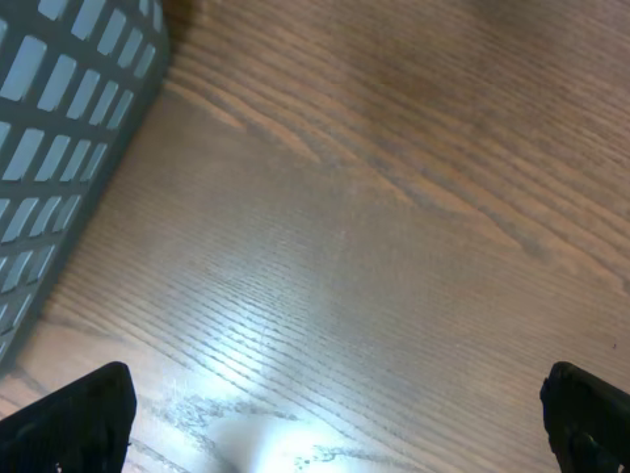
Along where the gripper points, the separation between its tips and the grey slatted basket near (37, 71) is five inches.
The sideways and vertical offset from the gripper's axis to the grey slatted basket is five inches to the left and two inches up.
